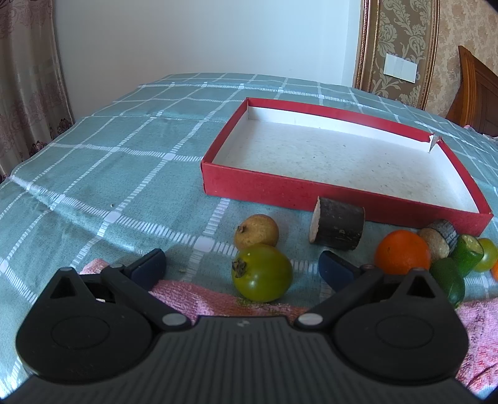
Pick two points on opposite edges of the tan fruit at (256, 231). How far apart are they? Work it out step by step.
Real size: about 2.8 cm
Endpoints: (235, 233), (278, 229)
Size in the image = sqrt((278 - 235)^2 + (233 - 229)^2) = 43 px
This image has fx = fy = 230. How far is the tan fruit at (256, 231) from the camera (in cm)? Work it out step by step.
Depth = focal length * real size / size in the image = 230 * 2.8 / 43 = 15.0 cm
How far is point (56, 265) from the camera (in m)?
0.137
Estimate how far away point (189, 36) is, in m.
0.684
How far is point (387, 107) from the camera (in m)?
0.463
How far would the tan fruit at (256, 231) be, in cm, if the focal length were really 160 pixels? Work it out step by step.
Depth = focal length * real size / size in the image = 160 * 2.8 / 43 = 10.4 cm
